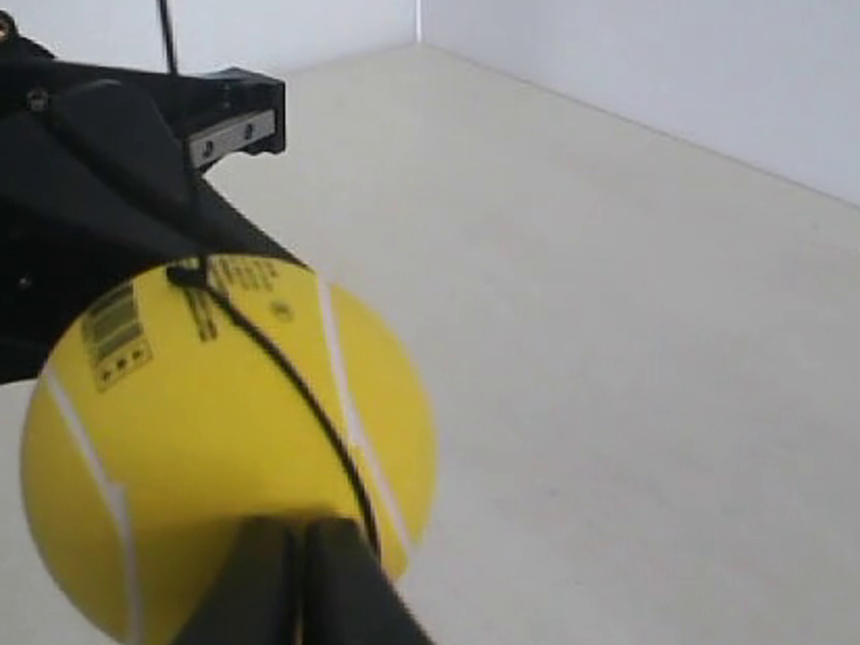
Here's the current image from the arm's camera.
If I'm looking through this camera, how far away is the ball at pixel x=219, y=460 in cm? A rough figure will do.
12 cm.
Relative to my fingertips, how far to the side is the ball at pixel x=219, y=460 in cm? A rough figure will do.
1 cm to the left.
